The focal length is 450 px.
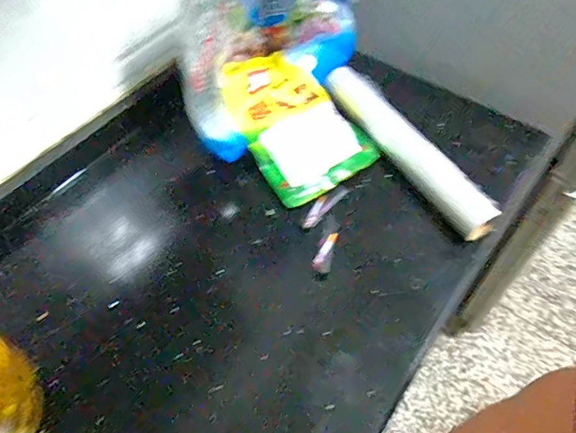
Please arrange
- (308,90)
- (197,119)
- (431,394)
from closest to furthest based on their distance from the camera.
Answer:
(197,119), (308,90), (431,394)

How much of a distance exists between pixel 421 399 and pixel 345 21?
0.953 metres

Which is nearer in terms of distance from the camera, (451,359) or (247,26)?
(247,26)

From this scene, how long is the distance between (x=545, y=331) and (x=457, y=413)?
37.2cm

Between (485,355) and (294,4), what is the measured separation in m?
1.070

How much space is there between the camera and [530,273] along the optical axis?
137.3 cm

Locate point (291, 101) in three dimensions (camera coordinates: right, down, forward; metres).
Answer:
(0.005, -0.156, 0.612)

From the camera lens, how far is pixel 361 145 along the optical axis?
23.60 inches

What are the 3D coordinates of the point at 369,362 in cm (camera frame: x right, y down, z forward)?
(9.9, 17.8, 55.1)

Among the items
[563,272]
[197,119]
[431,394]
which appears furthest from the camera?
[563,272]

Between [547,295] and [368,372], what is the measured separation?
1.044m

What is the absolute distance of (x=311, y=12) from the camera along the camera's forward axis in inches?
22.66

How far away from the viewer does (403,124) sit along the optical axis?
0.586m

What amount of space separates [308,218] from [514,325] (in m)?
1.016

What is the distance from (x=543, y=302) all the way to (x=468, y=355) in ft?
0.981

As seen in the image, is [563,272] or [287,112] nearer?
[287,112]

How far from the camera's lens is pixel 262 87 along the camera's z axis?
60.2cm

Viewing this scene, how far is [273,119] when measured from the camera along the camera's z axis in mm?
590

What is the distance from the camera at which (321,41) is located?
25.66 inches

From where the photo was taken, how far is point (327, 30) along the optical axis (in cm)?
64.4

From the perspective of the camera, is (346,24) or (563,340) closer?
(346,24)

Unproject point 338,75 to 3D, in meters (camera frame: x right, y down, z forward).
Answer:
(0.071, -0.196, 0.631)

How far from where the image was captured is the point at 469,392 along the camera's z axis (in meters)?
1.173
